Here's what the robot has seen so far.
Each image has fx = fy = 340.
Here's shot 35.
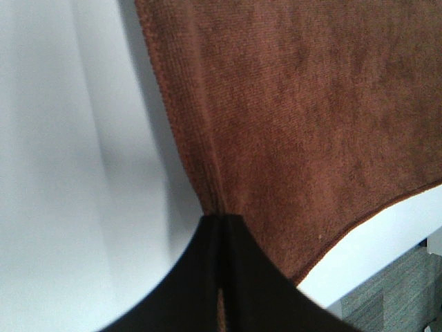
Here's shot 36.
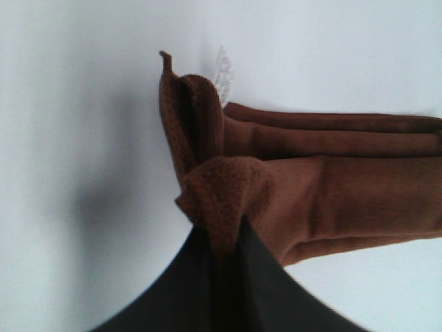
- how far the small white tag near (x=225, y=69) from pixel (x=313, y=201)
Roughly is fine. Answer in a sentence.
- The segment joining the small white tag near (x=225, y=69) and pixel (x=313, y=201) has a length of 5 inches.
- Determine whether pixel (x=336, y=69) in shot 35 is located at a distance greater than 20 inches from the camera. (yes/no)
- No.
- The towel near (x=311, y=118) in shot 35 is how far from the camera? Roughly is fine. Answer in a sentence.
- The towel near (x=311, y=118) in shot 35 is at a depth of 8 inches.
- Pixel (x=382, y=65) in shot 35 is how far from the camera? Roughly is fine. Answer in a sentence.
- The range from the camera to pixel (x=382, y=65) in shot 35 is 9 inches.
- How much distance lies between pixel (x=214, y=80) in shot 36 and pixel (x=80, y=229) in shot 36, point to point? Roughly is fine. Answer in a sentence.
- A straight line from pixel (x=214, y=80) in shot 36 to pixel (x=80, y=229) in shot 36 would be 5 inches long.
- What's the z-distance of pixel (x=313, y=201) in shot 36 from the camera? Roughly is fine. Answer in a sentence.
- The estimated depth of pixel (x=313, y=201) in shot 36 from the camera is 10 inches.
